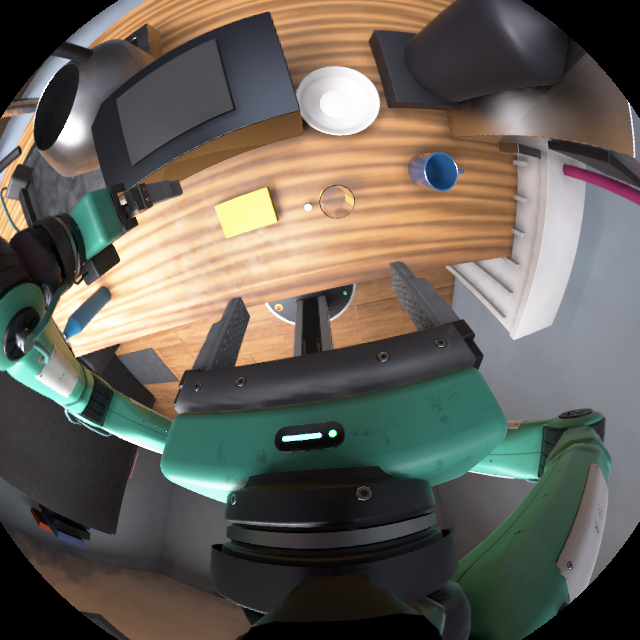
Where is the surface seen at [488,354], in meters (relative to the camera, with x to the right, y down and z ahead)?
(1.196, 0.245, 1.298)

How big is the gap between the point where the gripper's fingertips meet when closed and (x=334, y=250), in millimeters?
420

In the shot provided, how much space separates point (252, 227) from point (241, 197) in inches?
2.99

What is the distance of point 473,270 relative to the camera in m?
0.827

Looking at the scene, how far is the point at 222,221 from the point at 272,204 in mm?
124

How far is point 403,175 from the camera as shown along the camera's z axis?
437 millimetres

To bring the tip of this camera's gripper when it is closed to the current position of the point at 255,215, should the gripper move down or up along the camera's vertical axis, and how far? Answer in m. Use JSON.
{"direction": "up", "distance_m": 0.213}

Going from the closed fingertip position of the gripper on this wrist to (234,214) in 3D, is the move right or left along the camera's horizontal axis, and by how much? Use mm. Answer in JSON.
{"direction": "left", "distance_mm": 191}

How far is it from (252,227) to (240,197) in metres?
0.077

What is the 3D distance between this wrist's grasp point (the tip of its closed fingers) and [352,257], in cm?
43.5

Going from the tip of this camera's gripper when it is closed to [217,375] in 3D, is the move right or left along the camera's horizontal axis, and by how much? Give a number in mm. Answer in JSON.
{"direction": "left", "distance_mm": 37}

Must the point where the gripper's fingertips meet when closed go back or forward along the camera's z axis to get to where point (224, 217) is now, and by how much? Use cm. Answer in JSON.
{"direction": "forward", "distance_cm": 29.3}

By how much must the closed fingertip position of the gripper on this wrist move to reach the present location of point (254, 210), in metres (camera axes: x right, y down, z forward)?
(-0.143, -0.223, 0.291)

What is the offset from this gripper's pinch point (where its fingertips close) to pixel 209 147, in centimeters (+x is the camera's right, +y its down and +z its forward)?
(-16.3, -23.7, 8.1)

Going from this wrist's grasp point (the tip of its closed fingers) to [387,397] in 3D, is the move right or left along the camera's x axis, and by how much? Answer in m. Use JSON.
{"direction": "right", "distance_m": 0.022}

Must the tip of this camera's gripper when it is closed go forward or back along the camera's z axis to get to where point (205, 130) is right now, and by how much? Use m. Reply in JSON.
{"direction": "forward", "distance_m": 0.041}

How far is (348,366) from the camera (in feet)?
0.236

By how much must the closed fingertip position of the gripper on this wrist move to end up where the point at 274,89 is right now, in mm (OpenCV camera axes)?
(-55, -274, 17)

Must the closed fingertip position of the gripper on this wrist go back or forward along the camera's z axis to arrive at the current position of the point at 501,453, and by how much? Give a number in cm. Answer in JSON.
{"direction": "forward", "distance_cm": 5.7}

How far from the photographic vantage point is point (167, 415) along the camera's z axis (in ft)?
9.178
